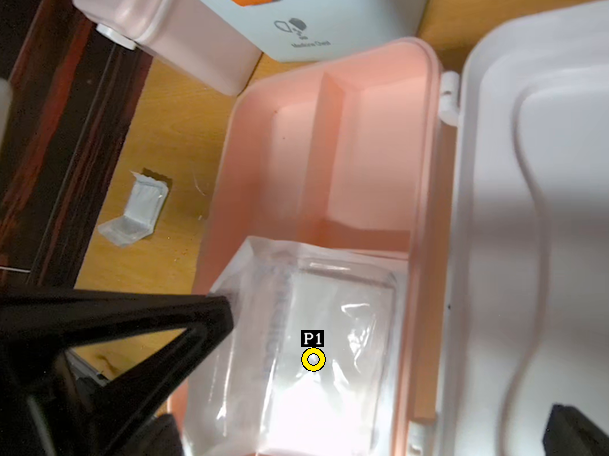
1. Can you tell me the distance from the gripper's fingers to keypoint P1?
84mm
